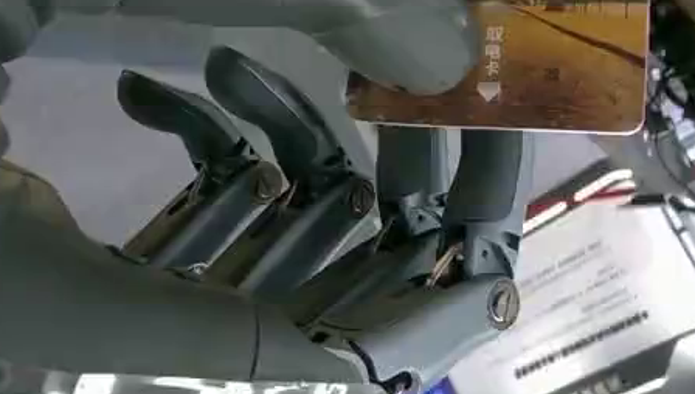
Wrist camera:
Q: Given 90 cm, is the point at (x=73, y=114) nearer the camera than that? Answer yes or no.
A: No
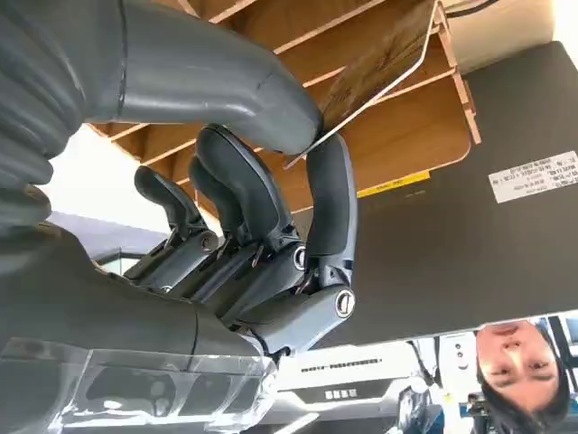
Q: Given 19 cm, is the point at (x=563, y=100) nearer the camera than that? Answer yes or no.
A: No
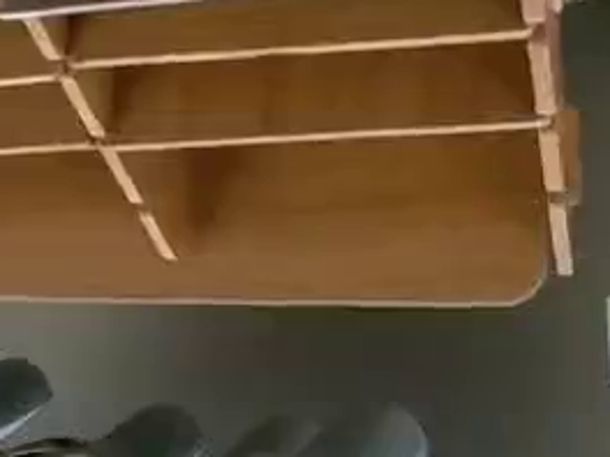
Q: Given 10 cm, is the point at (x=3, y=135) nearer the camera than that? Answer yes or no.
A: No
